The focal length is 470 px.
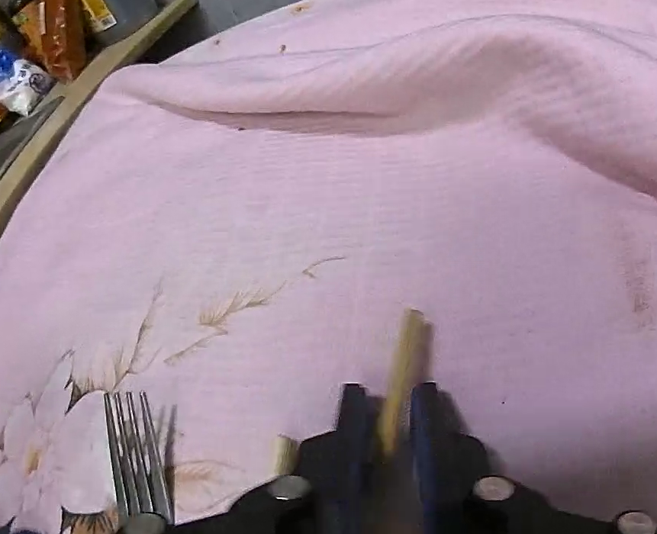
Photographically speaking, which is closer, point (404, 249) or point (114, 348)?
point (404, 249)

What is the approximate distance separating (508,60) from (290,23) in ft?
0.554

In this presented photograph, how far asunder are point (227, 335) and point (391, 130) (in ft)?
0.331

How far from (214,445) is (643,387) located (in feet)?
0.401

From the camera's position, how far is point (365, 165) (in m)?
0.180

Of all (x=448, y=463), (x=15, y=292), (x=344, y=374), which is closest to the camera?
(x=448, y=463)

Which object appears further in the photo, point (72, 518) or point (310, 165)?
point (310, 165)

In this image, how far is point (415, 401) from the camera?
10.7cm

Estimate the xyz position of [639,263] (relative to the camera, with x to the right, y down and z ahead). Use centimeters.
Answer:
(8.3, -0.1, 10.6)

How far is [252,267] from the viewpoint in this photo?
0.172 metres

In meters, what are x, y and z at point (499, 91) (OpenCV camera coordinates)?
(0.059, -0.062, 0.150)

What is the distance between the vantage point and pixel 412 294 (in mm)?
139

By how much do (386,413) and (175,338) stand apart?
0.292ft

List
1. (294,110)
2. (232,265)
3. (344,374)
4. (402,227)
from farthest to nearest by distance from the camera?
(294,110), (232,265), (402,227), (344,374)

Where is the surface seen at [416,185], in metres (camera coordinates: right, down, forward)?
(0.031, -0.029, 0.163)

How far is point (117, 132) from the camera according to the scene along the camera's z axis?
0.977ft

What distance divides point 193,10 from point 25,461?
2.188ft

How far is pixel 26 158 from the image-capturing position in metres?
0.439

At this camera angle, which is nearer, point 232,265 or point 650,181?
point 650,181

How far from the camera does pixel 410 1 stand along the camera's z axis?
214 millimetres

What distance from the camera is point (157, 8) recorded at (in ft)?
1.950

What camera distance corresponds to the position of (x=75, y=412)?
0.168 m
